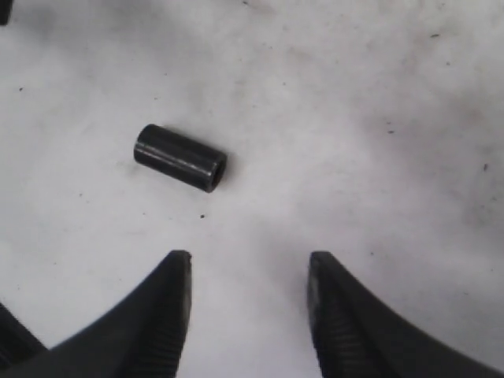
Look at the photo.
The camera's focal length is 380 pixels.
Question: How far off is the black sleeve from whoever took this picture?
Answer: 15.0 cm

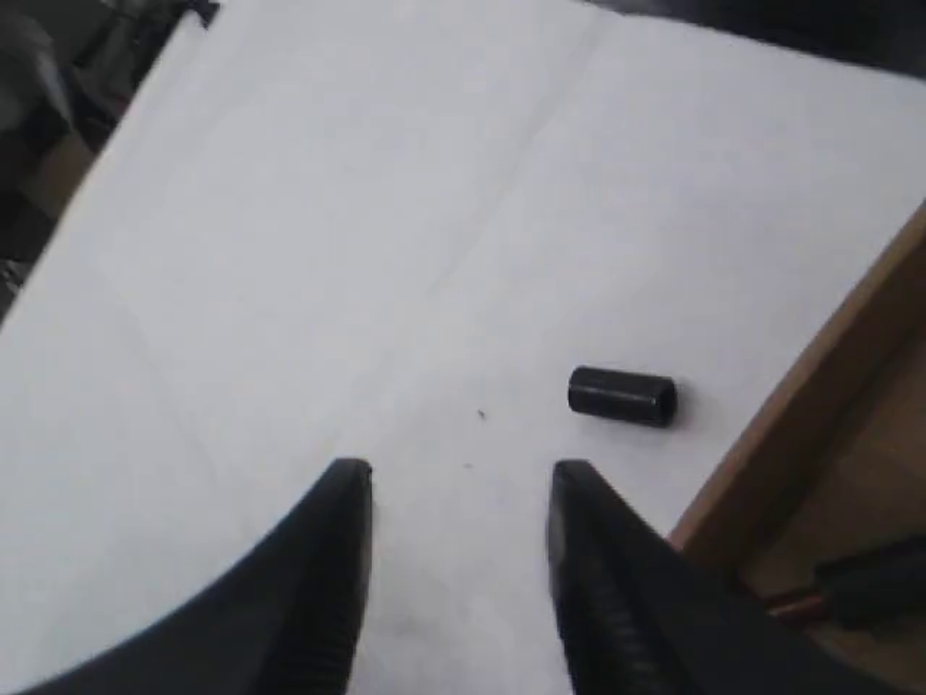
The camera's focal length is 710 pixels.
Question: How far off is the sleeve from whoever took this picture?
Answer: 24.2 cm

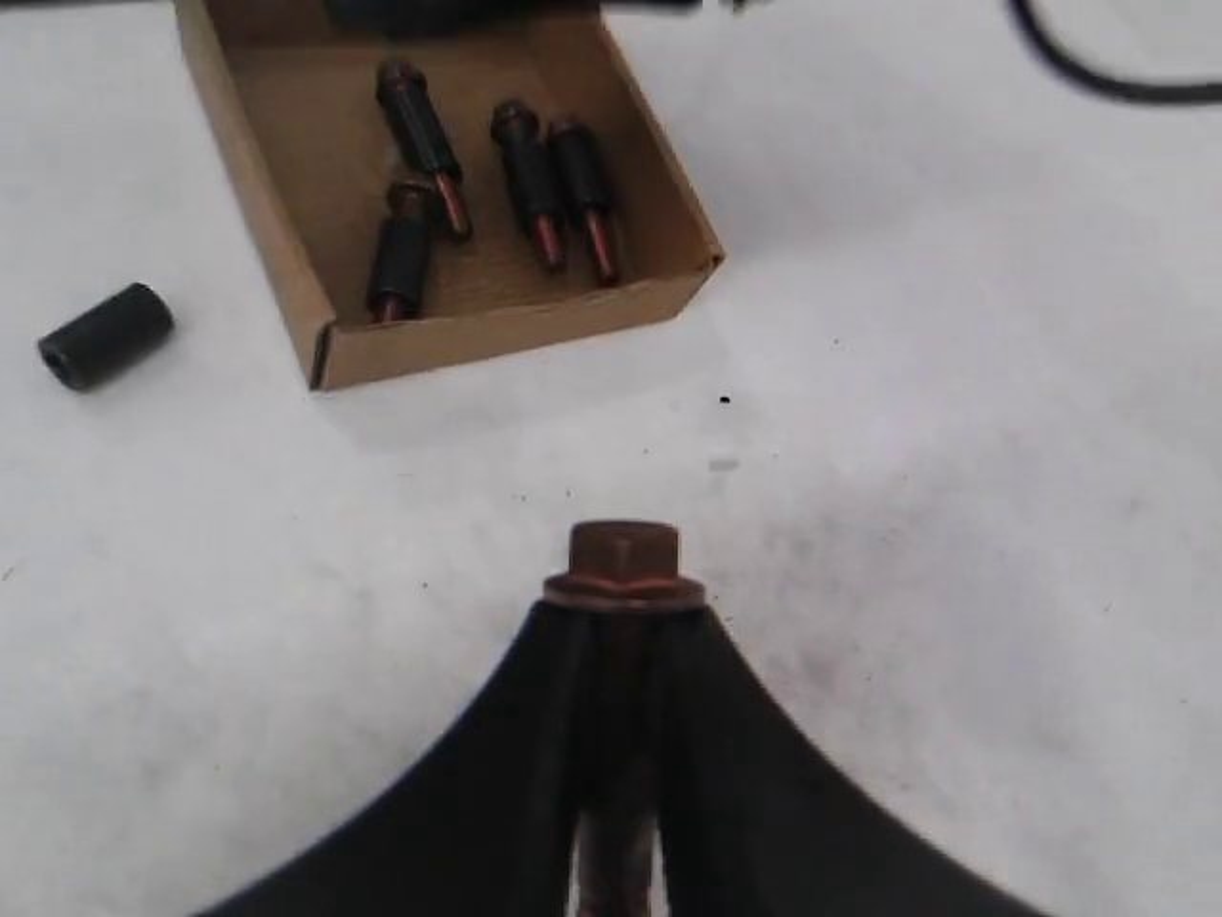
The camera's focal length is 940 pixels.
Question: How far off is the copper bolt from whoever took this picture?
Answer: 11.0 cm

